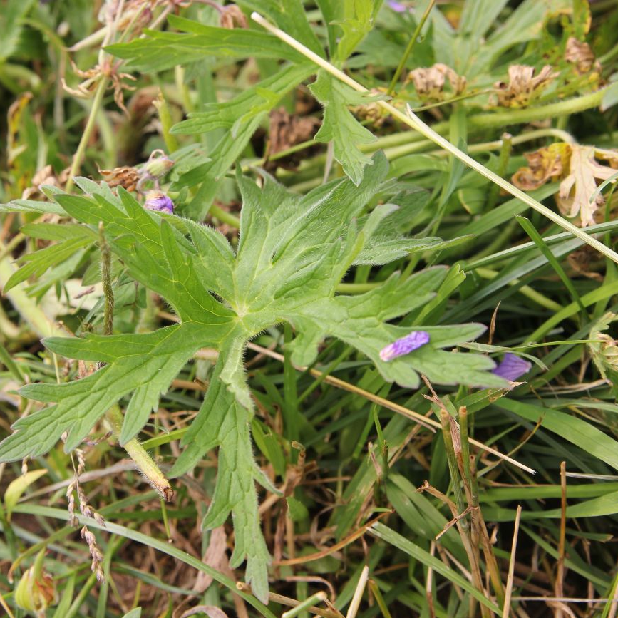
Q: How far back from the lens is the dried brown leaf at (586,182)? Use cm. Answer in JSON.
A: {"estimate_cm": 22.0}
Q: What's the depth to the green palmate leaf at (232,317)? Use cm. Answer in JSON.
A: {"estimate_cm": 20.4}
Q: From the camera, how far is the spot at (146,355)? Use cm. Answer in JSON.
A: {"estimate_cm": 19.6}
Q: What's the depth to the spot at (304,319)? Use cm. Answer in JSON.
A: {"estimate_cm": 19.4}
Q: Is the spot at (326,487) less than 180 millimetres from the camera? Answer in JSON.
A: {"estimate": false}
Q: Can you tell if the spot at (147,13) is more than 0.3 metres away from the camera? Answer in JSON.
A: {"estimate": false}
